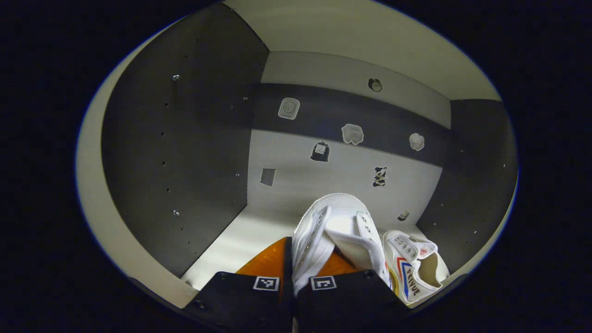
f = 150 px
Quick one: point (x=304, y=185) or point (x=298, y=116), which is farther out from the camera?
Point (x=304, y=185).
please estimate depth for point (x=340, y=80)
0.203 metres.
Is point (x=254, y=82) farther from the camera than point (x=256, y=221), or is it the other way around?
Point (x=256, y=221).
